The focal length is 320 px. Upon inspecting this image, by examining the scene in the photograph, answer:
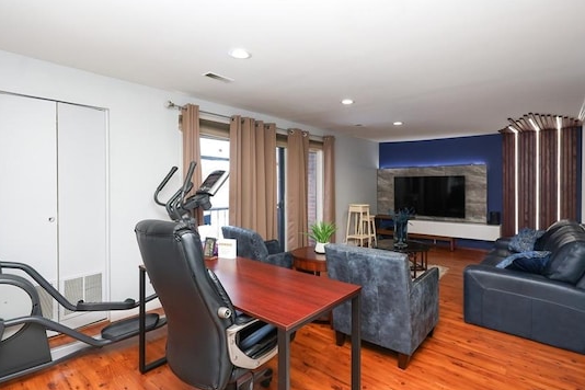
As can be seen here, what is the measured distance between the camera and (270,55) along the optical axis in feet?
8.09

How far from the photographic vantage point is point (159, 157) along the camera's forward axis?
3.41m

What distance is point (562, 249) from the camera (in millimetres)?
2554

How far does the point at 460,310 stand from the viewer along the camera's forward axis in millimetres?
3216

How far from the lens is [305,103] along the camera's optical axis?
3887 mm

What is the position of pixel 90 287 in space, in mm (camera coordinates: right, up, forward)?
(-1830, -843, 3017)

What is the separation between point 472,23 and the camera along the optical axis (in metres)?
1.92

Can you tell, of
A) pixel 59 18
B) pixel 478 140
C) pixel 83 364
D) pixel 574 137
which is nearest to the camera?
pixel 59 18

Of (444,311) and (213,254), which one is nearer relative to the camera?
(213,254)

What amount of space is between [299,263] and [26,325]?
2205 millimetres

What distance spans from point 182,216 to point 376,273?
184 cm

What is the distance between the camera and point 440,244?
6505 millimetres

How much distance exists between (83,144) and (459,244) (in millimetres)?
6356

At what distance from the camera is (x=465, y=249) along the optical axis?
6149 mm

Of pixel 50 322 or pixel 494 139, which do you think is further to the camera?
pixel 494 139

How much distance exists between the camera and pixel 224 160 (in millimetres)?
4334

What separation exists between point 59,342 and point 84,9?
2.51 m

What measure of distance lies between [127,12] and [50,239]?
6.53 feet

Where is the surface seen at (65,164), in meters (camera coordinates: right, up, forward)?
(-1.93, 0.26, 2.84)

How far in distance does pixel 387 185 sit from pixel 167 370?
5.77 meters

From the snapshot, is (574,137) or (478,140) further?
(478,140)

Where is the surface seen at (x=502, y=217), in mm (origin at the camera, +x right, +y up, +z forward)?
(3846, -412, 5781)

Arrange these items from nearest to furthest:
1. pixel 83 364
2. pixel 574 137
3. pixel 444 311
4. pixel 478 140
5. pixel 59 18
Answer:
pixel 59 18, pixel 83 364, pixel 444 311, pixel 574 137, pixel 478 140
